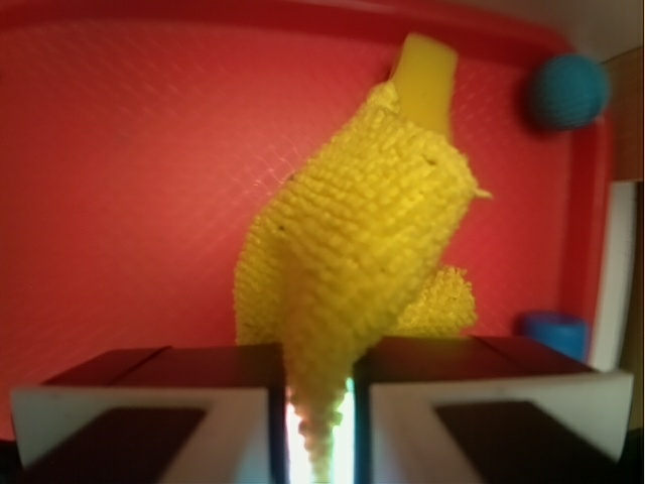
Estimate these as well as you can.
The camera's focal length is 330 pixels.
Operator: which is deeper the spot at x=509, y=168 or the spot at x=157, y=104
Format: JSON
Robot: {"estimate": "spot at x=509, y=168"}
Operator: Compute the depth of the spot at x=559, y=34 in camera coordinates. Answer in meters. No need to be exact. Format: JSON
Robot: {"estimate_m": 0.17}
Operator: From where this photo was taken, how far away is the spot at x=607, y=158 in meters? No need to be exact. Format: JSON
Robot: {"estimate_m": 0.18}
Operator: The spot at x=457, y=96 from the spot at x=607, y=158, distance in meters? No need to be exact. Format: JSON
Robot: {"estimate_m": 0.10}
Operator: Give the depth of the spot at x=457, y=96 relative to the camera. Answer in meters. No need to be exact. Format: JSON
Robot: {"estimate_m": 0.18}
